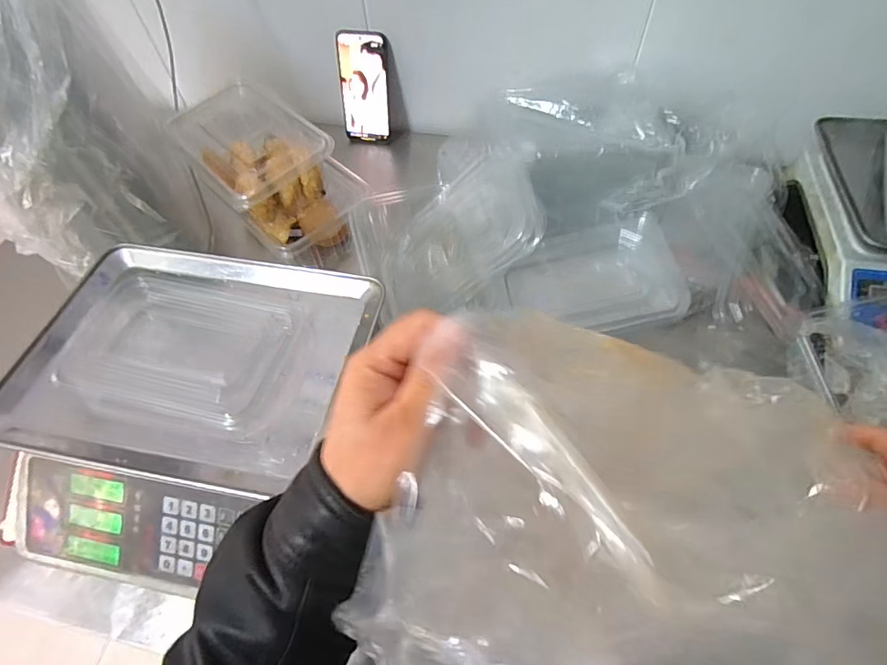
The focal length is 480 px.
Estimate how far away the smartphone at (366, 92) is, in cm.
78.7
